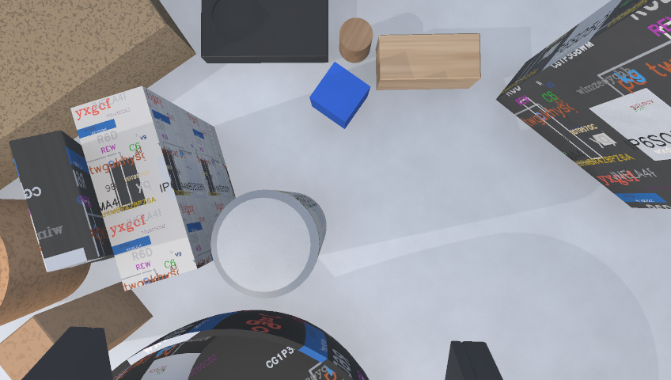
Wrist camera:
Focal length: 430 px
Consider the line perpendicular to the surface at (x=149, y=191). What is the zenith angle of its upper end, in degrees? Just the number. 0
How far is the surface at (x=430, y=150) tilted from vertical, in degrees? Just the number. 90
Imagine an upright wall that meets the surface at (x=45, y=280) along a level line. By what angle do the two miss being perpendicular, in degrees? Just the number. 89
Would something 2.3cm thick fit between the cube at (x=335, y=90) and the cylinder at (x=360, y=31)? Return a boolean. false
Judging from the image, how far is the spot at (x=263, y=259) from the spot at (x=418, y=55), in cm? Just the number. 19.1
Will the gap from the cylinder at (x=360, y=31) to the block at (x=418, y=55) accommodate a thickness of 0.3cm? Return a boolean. true
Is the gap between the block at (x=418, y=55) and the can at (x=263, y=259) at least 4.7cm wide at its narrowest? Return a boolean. true
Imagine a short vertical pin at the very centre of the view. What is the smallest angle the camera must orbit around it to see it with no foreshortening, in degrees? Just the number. 89
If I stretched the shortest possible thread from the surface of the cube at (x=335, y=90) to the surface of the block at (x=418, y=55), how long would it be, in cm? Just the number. 0.8
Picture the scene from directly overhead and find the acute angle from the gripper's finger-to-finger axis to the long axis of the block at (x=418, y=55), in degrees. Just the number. 3
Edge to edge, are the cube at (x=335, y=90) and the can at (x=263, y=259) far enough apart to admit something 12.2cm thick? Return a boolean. false
